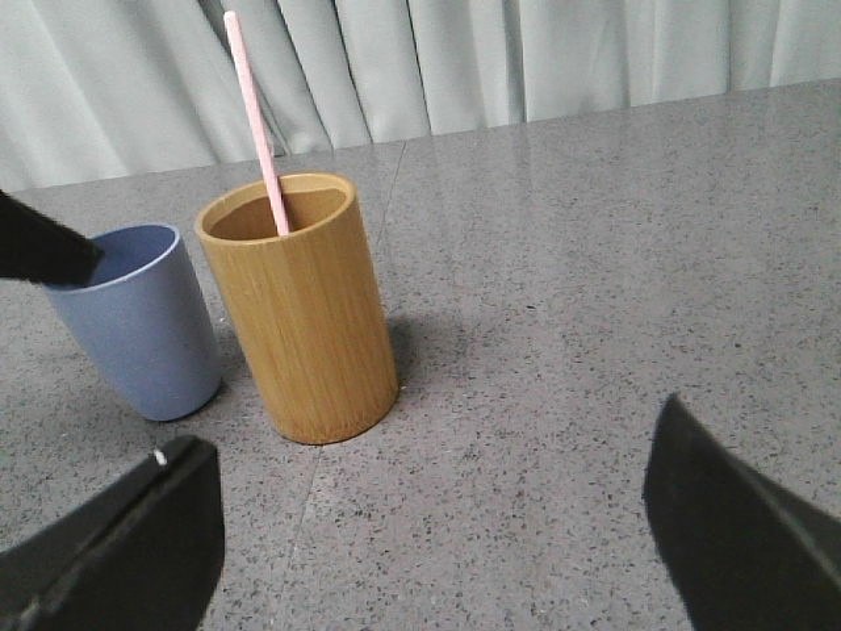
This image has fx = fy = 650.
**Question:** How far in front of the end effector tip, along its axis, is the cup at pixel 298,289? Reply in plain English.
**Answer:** 19.2 cm or so.

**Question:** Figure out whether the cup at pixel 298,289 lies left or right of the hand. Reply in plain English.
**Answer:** Left for the cup at pixel 298,289.

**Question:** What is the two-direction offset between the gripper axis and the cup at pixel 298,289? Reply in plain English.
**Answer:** It's 6.0 cm left and 3.3 cm down.

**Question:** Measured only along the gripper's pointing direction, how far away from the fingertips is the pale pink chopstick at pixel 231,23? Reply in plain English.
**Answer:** Close to 25.9 cm.

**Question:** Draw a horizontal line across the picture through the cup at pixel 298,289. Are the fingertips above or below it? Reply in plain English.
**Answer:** The fingertips appear below the cup at pixel 298,289 in the picture.

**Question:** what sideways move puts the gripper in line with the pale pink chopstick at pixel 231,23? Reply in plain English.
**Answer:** Estimate: 9.8 cm left.

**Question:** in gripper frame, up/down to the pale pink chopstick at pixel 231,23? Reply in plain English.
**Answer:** 8.6 cm up relative to the gripper axis.

